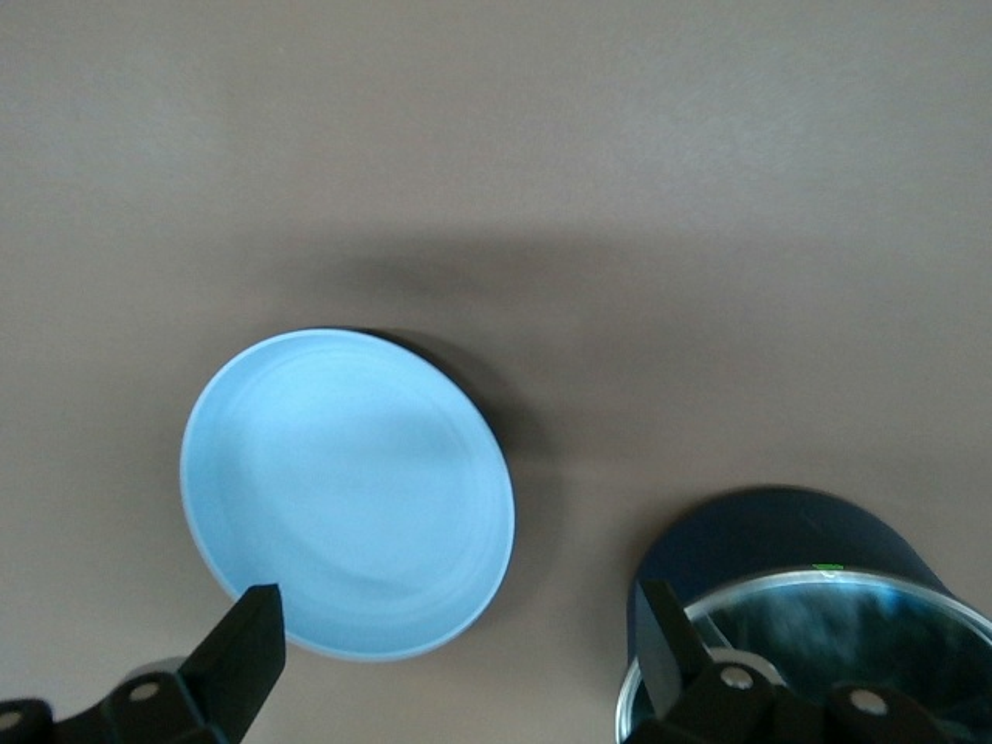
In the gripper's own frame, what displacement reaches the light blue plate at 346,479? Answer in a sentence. Using the gripper's own axes, the move from the fingertips to the light blue plate at 346,479 is 8.1 centimetres to the left, 2.8 centimetres down and 20.1 centimetres forward.
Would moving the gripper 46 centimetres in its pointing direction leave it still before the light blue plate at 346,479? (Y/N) N
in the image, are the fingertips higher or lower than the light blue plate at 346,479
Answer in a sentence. In the image, the fingertips appear lower than the light blue plate at 346,479.
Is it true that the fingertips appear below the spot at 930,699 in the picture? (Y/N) N.
